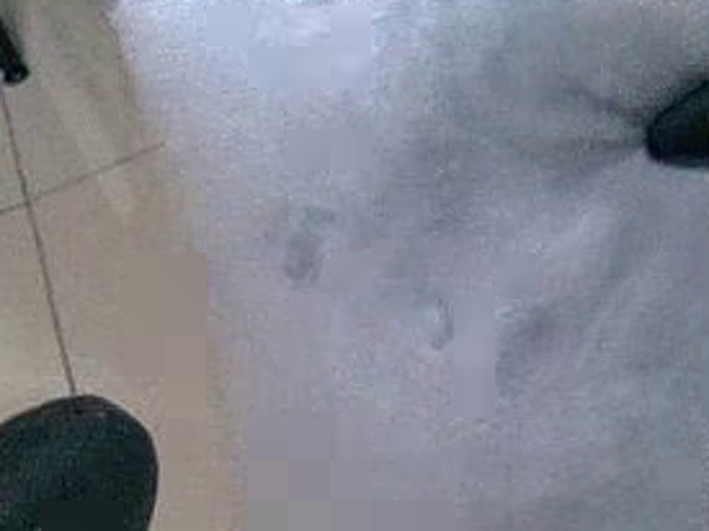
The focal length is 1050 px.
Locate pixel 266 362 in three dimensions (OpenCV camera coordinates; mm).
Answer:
(-32, 36, 384)

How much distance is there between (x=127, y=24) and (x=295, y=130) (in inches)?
3.40

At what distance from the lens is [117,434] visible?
96mm

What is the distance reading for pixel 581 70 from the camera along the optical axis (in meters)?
0.309

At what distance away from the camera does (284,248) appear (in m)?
0.363

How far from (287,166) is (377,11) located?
0.057 meters

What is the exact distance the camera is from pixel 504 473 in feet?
1.181

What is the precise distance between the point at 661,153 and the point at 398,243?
0.087 m

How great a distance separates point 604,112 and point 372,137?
71mm

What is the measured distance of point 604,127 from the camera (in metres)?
0.314

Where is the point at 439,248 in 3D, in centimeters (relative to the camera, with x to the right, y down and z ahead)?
(2.8, -0.5, 34.2)

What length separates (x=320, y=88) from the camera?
0.340 metres

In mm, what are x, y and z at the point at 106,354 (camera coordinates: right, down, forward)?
(-181, 66, 772)

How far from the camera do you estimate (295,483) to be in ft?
1.316

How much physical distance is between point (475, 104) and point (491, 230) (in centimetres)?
4.1

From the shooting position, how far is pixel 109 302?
0.807 m

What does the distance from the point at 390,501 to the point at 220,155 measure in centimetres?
13.8

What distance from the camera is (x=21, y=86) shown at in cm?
100.7
